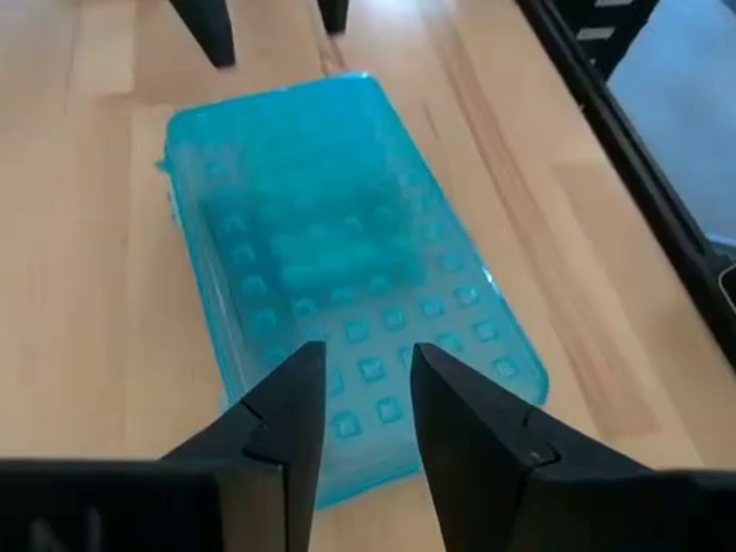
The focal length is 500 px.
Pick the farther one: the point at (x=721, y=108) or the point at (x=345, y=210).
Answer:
the point at (x=721, y=108)
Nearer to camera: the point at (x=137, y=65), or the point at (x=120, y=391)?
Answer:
the point at (x=120, y=391)
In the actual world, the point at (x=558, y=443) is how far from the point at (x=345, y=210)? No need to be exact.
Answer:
184 millimeters
